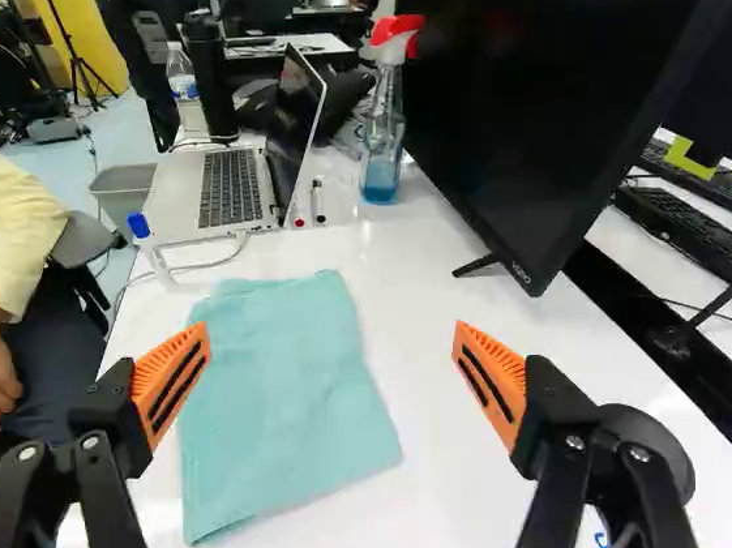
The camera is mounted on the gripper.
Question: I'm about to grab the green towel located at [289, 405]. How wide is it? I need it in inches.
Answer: 7.3

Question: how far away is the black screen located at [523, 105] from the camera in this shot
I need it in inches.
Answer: 12.6

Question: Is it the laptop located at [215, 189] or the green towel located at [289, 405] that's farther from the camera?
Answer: laptop

